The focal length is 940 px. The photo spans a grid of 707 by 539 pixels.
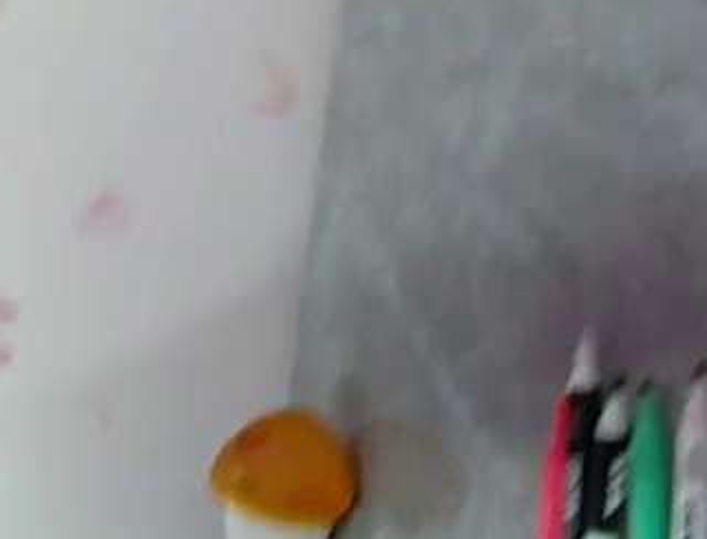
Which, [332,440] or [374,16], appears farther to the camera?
[374,16]

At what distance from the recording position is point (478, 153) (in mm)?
540

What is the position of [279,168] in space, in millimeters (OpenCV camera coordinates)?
(-66, -88, 829)

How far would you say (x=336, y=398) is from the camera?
0.68 metres

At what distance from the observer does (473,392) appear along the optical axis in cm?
50.7

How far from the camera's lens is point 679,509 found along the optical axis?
0.33 m

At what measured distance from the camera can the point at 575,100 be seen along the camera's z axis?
0.46 meters

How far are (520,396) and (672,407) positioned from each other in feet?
0.36

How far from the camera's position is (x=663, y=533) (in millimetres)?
345

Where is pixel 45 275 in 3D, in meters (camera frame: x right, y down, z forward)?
(-0.261, 0.005, 0.759)

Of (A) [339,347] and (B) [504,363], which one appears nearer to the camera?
(B) [504,363]

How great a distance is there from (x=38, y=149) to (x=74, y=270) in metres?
0.11

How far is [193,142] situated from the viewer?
80.3cm

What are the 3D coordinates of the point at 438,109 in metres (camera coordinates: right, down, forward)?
(0.054, -0.102, 0.595)

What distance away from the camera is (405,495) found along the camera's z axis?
0.56 metres

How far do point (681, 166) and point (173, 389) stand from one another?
0.53m

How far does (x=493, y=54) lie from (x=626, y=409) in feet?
0.81

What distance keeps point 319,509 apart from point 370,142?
26.6cm

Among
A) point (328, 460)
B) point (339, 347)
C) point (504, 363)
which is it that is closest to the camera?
point (504, 363)

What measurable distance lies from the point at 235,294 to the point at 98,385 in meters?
0.14

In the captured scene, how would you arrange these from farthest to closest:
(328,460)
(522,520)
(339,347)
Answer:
(339,347)
(328,460)
(522,520)

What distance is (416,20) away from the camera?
0.65 m
